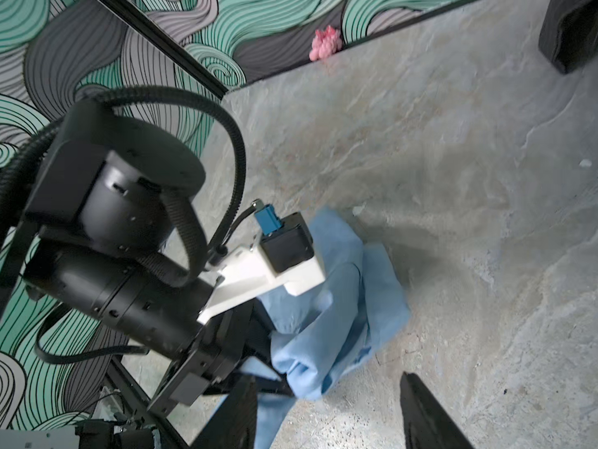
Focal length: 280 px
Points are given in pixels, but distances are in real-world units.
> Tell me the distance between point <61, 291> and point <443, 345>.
Approx. 315 millimetres.
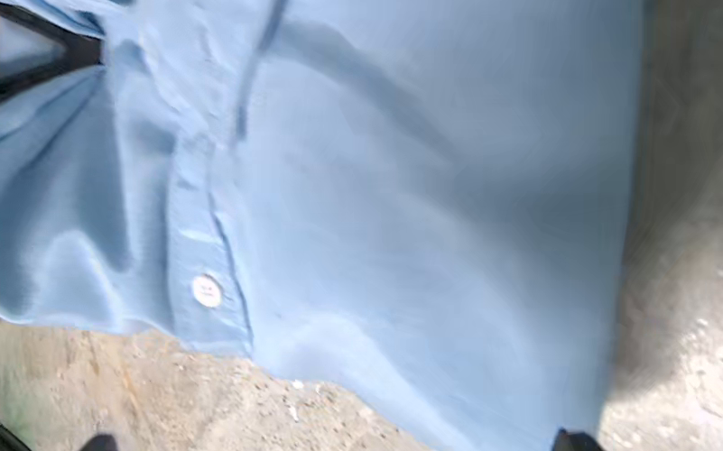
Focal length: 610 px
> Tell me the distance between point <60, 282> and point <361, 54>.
Approx. 158 millimetres.
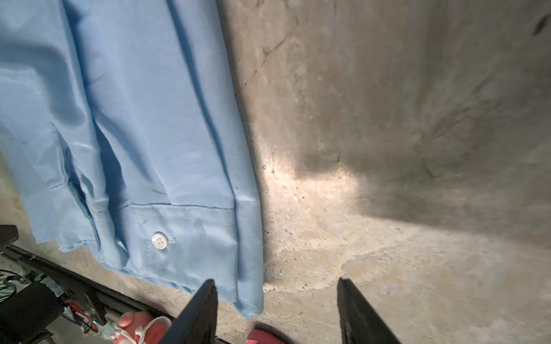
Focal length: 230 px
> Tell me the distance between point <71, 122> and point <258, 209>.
Approx. 121 millimetres.
